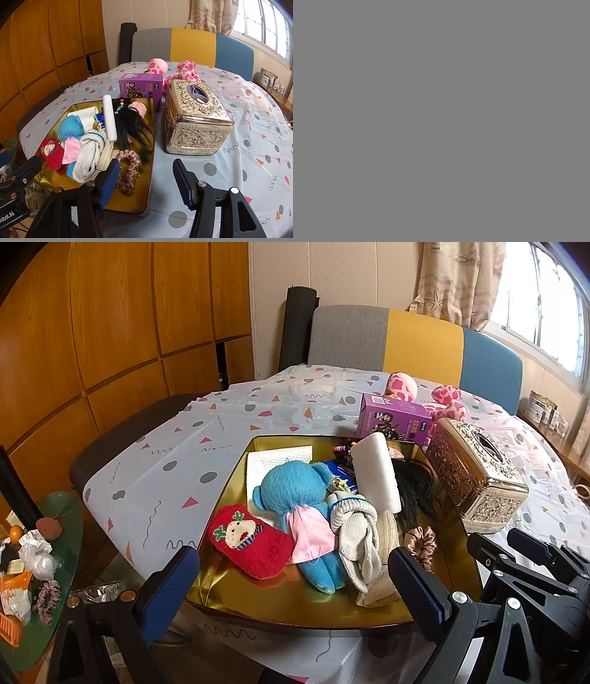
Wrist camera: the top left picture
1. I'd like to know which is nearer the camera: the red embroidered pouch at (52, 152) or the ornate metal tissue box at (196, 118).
ornate metal tissue box
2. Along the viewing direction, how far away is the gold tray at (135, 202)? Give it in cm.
15.8
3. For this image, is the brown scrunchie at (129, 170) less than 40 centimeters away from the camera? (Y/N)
Y.
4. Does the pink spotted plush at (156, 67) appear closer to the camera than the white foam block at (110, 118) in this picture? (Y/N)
N.
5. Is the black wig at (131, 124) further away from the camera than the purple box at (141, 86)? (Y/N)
N.
